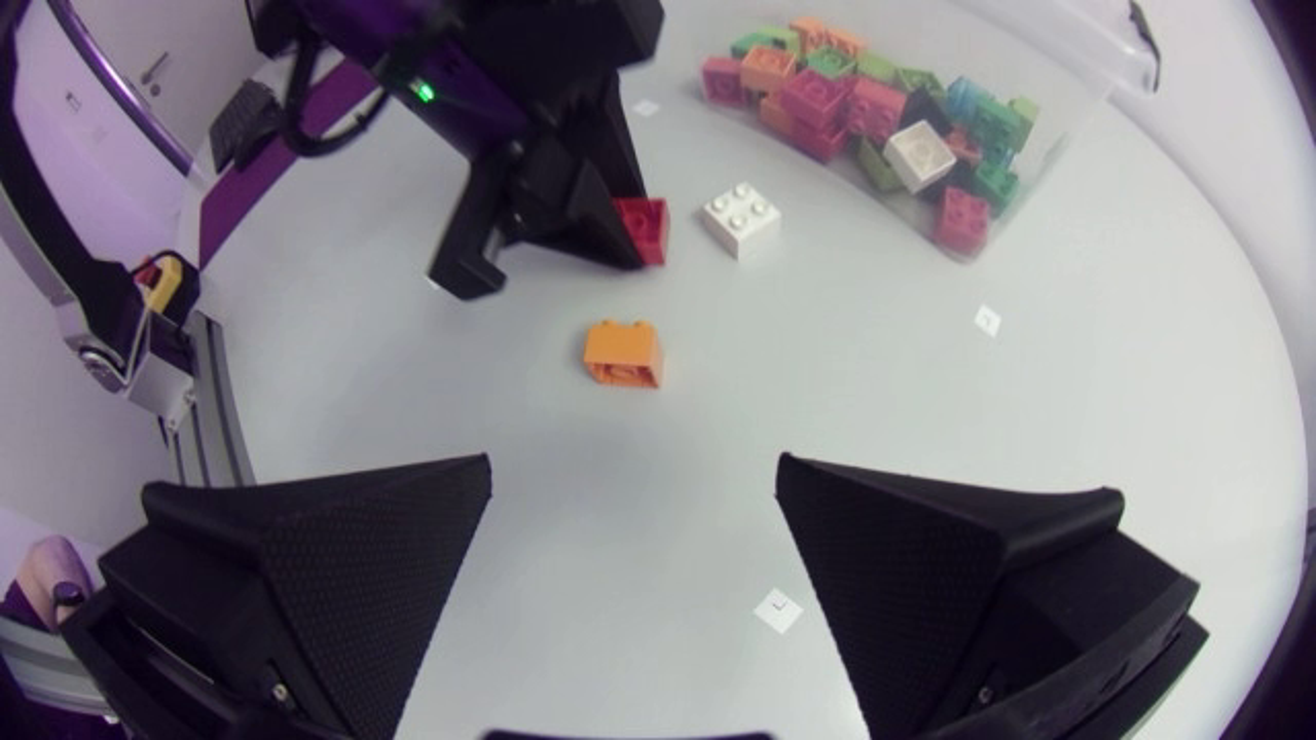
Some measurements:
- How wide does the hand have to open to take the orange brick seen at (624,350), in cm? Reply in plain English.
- Width-wise, the orange brick seen at (624,350) comes in at 3.5 cm.
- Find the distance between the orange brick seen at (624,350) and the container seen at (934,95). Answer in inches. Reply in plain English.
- The container seen at (934,95) lies at a distance from the orange brick seen at (624,350) of about 7.6 in.
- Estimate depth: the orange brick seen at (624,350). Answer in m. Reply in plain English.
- The depth of the orange brick seen at (624,350) is 0.212 m.
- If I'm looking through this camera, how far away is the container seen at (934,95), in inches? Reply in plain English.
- The container seen at (934,95) sits 6.4 in from the camera.
